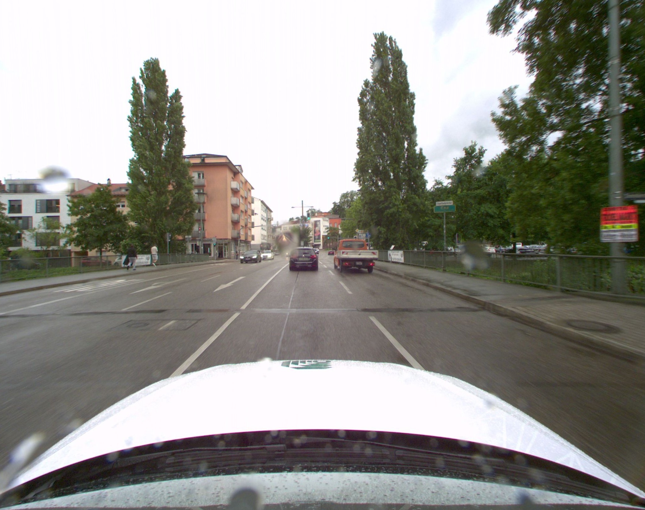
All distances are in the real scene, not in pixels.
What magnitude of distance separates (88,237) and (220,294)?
3903 centimetres

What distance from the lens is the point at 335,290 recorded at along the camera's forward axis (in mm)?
10024

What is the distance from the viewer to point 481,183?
3979cm

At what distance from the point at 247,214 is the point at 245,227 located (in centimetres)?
290

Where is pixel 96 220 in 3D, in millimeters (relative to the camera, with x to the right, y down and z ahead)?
(-29228, -4423, 37024)

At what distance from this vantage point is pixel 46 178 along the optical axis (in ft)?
163

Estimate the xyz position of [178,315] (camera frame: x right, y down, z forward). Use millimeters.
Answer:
(-3167, 1293, 6441)

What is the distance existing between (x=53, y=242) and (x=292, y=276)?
45.3m

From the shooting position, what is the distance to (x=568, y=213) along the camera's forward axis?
9683 millimetres

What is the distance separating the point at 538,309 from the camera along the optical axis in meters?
6.59

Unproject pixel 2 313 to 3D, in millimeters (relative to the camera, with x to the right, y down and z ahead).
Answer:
(-8002, 1447, 7066)

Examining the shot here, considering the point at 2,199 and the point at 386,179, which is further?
the point at 2,199

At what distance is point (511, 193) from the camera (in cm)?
1206

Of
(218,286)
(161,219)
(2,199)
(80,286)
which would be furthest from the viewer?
(2,199)

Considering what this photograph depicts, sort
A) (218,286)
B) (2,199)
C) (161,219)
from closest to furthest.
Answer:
(218,286), (161,219), (2,199)

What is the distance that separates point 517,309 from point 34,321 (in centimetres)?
1028

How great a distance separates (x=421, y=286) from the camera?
423 inches

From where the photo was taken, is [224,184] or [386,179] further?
[224,184]

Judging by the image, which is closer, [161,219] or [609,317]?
[609,317]

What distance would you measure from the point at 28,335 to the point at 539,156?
1593 centimetres

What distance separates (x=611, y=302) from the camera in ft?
22.9

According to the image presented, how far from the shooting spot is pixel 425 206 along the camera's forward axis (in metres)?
38.4

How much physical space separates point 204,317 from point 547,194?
35.7 feet
